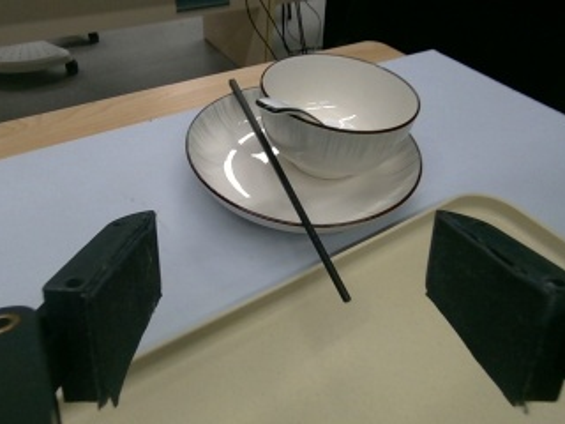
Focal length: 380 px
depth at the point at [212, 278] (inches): 9.4
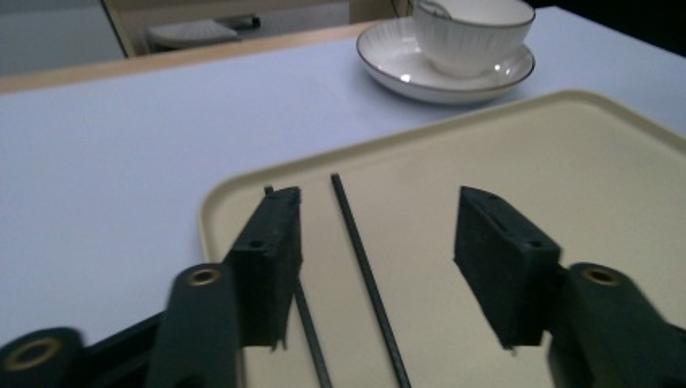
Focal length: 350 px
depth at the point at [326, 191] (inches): 9.9
